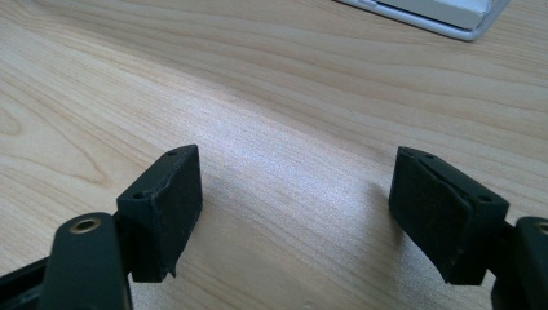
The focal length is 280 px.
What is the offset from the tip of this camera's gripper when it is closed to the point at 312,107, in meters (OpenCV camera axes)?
(0.008, -0.027, 0.013)

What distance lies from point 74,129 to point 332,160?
0.361 ft

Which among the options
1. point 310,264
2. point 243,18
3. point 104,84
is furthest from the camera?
point 243,18

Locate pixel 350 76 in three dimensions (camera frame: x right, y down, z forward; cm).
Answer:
(3.7, -3.7, 13.4)

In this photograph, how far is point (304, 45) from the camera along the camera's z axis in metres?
0.144

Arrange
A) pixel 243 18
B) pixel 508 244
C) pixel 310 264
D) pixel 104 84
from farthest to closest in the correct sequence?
pixel 243 18 → pixel 104 84 → pixel 310 264 → pixel 508 244

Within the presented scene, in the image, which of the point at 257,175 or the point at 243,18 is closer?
the point at 257,175

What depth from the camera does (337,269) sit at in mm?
94

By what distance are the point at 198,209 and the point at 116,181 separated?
0.121 feet

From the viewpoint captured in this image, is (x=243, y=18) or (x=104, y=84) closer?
(x=104, y=84)

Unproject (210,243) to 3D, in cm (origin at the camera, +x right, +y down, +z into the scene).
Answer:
(-2.2, 3.1, 9.8)

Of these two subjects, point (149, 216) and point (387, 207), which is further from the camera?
point (387, 207)

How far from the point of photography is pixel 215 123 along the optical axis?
0.121 meters

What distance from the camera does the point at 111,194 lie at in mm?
106

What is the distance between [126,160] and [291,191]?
6.7cm

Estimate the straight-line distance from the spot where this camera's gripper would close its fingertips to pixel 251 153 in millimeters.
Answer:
19

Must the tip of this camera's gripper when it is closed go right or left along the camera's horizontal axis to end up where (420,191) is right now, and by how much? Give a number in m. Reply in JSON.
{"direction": "right", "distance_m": 0.031}

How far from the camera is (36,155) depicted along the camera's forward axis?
0.114 metres

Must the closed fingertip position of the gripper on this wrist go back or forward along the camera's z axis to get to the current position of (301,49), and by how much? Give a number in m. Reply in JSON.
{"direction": "forward", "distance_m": 0.030}

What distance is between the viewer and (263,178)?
109mm

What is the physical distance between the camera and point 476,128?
0.395 ft

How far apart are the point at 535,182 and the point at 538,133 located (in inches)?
0.99

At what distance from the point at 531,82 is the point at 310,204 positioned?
4.92 inches

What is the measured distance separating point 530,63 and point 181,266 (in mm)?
185

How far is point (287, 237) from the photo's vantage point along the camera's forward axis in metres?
0.099

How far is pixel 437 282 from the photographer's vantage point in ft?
0.302

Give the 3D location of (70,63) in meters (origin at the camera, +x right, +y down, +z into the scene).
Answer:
(-0.100, -0.045, 0.138)
